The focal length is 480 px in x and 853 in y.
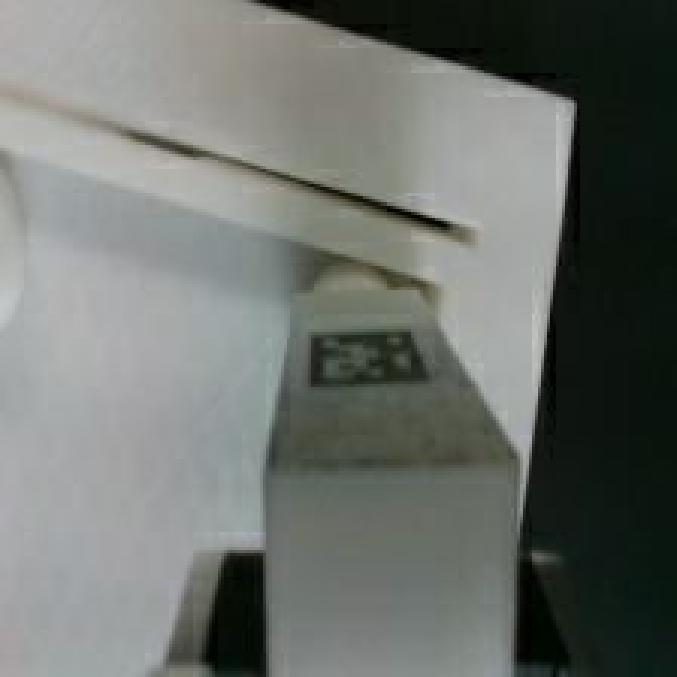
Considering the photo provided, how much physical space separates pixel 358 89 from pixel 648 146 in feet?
0.295

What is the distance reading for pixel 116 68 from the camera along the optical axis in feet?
0.365

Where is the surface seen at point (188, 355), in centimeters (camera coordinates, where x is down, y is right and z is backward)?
(0.4, -4.7, -14.6)

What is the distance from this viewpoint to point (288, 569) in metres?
0.061

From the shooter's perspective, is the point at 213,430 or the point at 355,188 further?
the point at 213,430

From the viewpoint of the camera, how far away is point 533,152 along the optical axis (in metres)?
0.113

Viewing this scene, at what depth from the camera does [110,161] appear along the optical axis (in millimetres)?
114

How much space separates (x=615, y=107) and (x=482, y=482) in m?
0.109

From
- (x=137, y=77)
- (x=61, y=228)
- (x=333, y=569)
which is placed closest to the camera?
(x=333, y=569)

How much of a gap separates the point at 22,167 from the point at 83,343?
3.3 cm

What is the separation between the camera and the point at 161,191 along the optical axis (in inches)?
4.53

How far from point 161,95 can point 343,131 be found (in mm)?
43

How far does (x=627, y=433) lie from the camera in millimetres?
150

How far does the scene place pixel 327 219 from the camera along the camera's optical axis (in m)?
0.115

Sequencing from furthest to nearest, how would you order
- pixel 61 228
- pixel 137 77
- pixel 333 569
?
1. pixel 61 228
2. pixel 137 77
3. pixel 333 569

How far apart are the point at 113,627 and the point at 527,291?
14.0 cm

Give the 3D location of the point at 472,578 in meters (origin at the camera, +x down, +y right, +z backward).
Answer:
(0.018, 0.017, -0.061)

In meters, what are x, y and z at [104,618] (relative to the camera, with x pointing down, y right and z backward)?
(0.052, -0.078, -0.157)

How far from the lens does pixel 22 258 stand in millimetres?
142

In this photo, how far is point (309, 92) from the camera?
0.111 meters

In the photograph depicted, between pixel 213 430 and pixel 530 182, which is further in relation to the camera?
pixel 213 430

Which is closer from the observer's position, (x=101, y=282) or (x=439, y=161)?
(x=439, y=161)

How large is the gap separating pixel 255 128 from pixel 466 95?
5.0 cm
